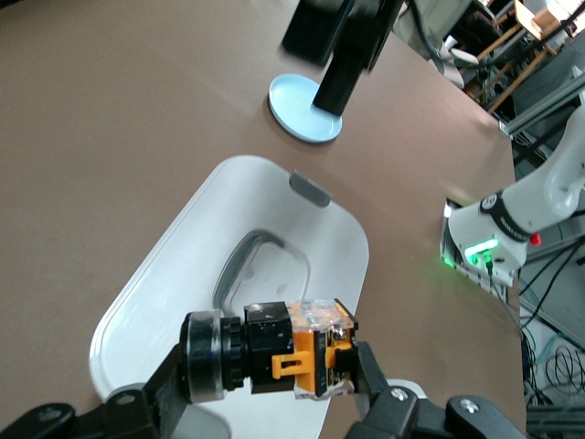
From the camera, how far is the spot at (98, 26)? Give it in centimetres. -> Roughly 65.5 cm.
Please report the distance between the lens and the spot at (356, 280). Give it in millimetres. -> Roughly 467 mm.
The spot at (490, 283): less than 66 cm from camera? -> No.
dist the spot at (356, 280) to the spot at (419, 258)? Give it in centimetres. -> Roughly 37.6 cm.
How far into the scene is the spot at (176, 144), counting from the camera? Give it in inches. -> Roughly 24.4 in.
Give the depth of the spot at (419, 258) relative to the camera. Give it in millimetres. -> Roughly 788 mm.
